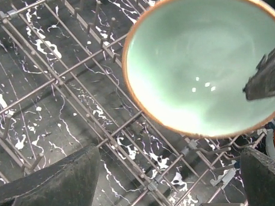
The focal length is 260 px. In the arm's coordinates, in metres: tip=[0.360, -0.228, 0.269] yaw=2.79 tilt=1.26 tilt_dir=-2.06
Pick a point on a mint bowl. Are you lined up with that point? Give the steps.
Mint bowl: pixel (193, 62)
Going straight down, the gripper lands at: (102, 188)
Offset right in the image ≈ 0.024 m
Offset up in the image ≈ 0.071 m
Image right, in the arm's axes = (cos(yaw), sin(yaw)) = (cos(2.79), sin(2.79)) = (-0.939, 0.344)
Image up, in the arm's axes = (-sin(yaw), cos(yaw)) = (-0.344, -0.939)
Move = offset right · image right + offset up · image up = 0.024 · (-0.939, 0.344) + 0.071 · (-0.344, -0.939) = (-0.047, -0.058) m
Target = tip + move = (0.360, -0.228) + (-0.047, -0.058) = (0.313, -0.286) m
Length of the move = √((-0.047)² + (-0.058)²) = 0.075 m
Lined up (within 0.02 m)? 0.075 ≥ 0.02, so no
